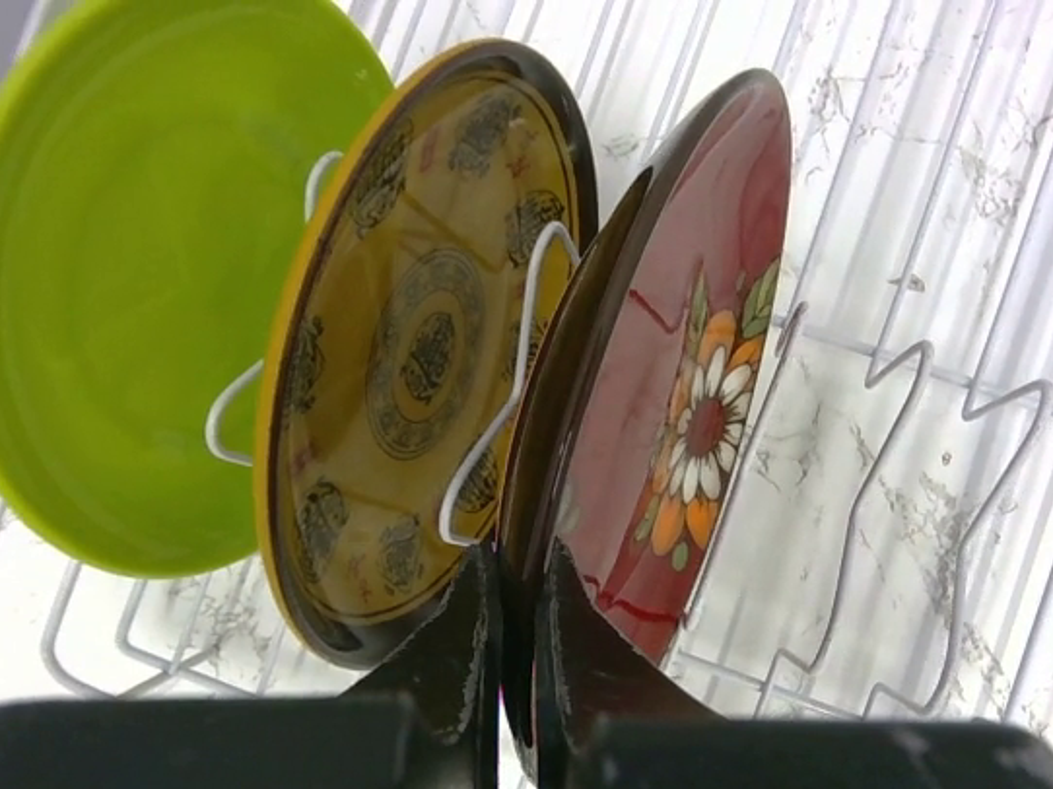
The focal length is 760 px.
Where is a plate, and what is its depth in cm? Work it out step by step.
Pixel: (397, 325)
Endpoints: (291, 622), (525, 48)
Size in the image = √((525 - 291)² + (622 - 48)²) = 620 px
Physical size ≈ 13.6 cm
Depth = focal length × physical size / size in the image = 760 × 13.6 / 620 = 16.7 cm
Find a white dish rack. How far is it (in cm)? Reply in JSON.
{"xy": [916, 562], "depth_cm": 25.7}
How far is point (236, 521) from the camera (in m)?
0.21
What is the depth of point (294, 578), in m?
0.15
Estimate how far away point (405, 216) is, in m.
0.17
